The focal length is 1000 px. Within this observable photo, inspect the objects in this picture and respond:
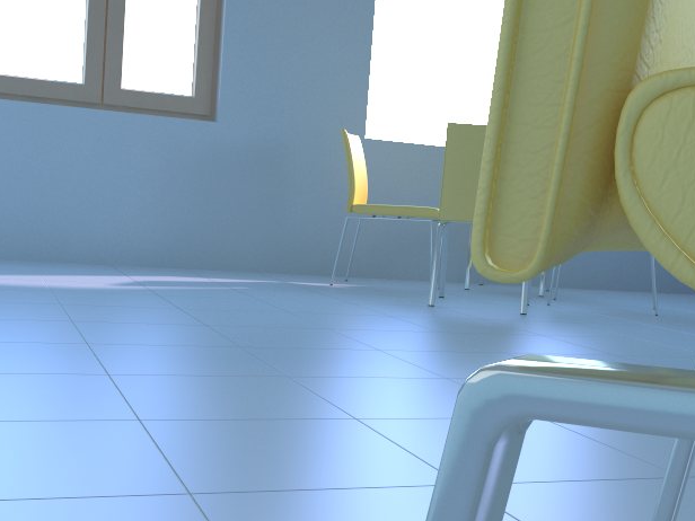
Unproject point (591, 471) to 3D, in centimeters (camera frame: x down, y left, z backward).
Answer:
(30, -34, -139)

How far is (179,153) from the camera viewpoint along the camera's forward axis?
4.80m

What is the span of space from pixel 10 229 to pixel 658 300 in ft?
10.5

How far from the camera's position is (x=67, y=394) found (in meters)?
1.67

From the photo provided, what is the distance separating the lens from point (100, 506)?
42.6 inches

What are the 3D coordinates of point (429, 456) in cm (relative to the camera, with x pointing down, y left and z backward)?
(28, -12, -142)

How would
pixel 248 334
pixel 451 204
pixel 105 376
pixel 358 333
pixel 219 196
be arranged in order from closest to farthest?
1. pixel 105 376
2. pixel 248 334
3. pixel 358 333
4. pixel 451 204
5. pixel 219 196

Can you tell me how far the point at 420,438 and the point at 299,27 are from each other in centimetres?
372

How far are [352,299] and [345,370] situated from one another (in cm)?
174

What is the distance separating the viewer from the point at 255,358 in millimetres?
2216

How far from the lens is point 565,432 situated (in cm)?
165

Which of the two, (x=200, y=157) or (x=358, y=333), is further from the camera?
(x=200, y=157)

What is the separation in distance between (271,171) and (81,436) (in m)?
3.63

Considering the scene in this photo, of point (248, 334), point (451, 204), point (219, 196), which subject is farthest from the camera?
point (219, 196)

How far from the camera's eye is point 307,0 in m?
4.96

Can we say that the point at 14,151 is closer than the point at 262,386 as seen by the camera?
No

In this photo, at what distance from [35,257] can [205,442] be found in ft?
11.3

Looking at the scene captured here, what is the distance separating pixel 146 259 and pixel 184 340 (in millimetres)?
2436

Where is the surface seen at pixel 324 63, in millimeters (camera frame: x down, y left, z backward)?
(-974, 113, -5014)

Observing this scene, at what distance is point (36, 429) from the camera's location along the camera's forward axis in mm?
1416

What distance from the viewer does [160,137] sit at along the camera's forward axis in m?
4.76

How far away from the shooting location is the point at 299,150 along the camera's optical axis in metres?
5.00

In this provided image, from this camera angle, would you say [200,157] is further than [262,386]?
Yes
